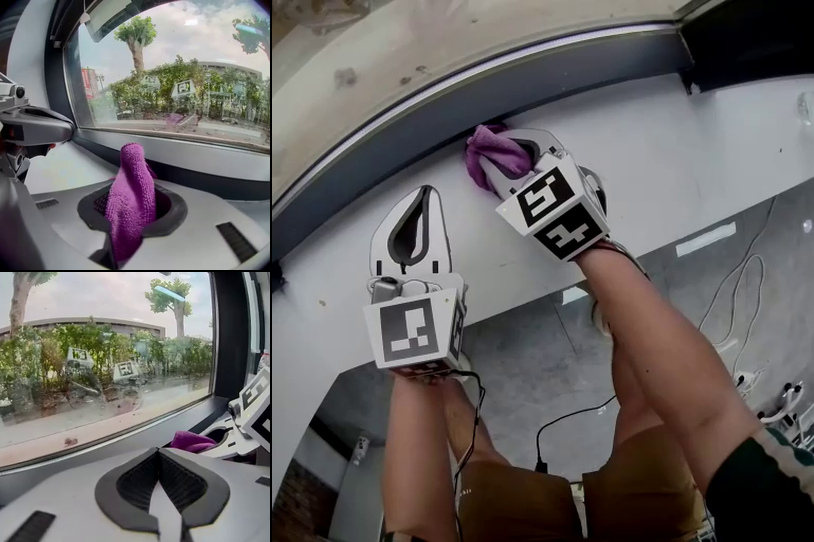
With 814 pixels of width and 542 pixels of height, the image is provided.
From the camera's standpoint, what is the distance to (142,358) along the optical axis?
223 mm

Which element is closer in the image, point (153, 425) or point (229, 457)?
point (229, 457)

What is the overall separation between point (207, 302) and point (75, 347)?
18.51 inches

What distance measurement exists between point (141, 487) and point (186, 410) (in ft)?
0.85

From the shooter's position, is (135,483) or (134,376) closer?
(135,483)

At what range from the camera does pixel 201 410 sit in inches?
11.27

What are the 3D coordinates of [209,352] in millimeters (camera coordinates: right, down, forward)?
(276, -203, 324)

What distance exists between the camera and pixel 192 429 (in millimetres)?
226

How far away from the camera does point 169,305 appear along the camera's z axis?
0.665ft

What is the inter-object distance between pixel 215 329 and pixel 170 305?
9.34 inches

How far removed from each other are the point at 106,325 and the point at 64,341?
0.08m

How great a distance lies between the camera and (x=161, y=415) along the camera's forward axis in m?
0.27

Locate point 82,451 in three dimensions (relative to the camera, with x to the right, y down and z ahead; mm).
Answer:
(-94, 79, 188)

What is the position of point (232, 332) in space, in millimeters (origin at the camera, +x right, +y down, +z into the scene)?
(335, -258, 241)

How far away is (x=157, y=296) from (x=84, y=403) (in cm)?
28.7

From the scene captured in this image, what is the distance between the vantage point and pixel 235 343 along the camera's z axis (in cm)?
24.6

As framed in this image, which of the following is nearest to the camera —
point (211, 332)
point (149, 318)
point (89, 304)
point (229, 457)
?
point (229, 457)

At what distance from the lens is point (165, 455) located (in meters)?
0.09

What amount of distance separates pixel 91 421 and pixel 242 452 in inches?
9.30

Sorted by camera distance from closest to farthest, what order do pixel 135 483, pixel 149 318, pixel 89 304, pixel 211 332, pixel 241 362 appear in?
pixel 135 483
pixel 89 304
pixel 149 318
pixel 241 362
pixel 211 332

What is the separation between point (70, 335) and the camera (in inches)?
6.03

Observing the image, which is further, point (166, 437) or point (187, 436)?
point (166, 437)

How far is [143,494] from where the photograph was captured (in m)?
0.09
